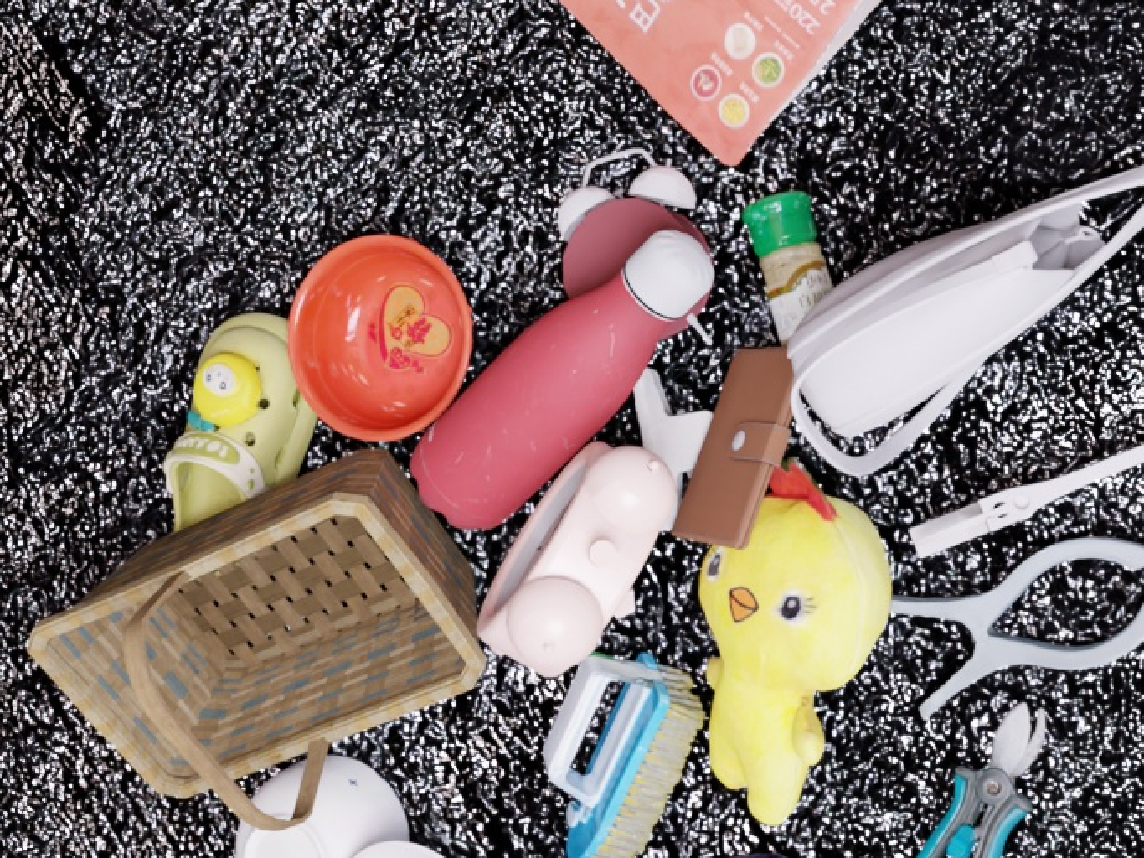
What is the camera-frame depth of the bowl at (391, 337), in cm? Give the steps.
Opposite edges: (380, 233), (380, 441)
Actual size across the line of sight ~ 13.3 cm
Apparent size = 441 - 233 = 208 px
Focal length ~ 1540 px
Depth = focal length * actual size / apparent size = 1540 * 13.3 / 208 = 98.5 cm
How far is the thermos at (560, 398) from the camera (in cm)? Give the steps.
Opposite edges: (701, 242), (433, 511)
Actual size across the line of sight ~ 22.2 cm
Apparent size = sqrt((701 - 433)**2 + (511 - 242)**2) = 380 px
Depth = focal length * actual size / apparent size = 1540 * 22.2 / 380 = 90.0 cm
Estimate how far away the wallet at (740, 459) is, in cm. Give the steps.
Opposite edges: (780, 347), (711, 545)
Actual size across the line of sight ~ 12.1 cm
Apparent size = sqrt((780 - 711)**2 + (545 - 347)**2) = 210 px
Depth = focal length * actual size / apparent size = 1540 * 12.1 / 210 = 88.7 cm
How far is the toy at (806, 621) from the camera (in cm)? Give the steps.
Opposite edges: (853, 505), (717, 780)
Actual size across the line of sight ~ 17.6 cm
Apparent size = sqrt((853 - 717)**2 + (780 - 505)**2) = 307 px
Depth = focal length * actual size / apparent size = 1540 * 17.6 / 307 = 88.3 cm
